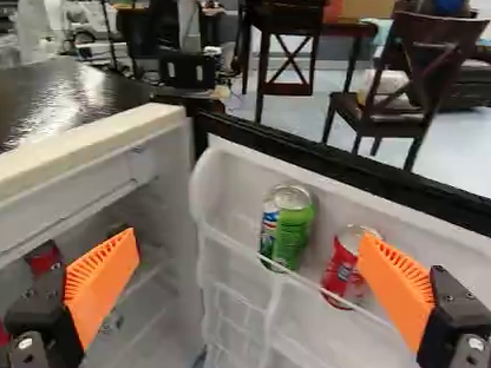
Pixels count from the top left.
From end to end, how long is the green can near (288, 204)?
A) 5.4 centimetres B) 22.0 centimetres C) 10.9 centimetres
Answer: C
Determine whether the green can near (288, 204) is wider than 8 centimetres.
A) No B) Yes
Answer: A
In this picture, how far from the camera is the green can near (288, 204)?
A) 33.9 centimetres B) 8.2 centimetres C) 13.1 centimetres D) 21.1 centimetres
Answer: A
Where along the depth axis is the fridge near (177, 176), counting from the camera?
A) 51.3 centimetres B) 11.6 centimetres C) 24.4 centimetres
Answer: A
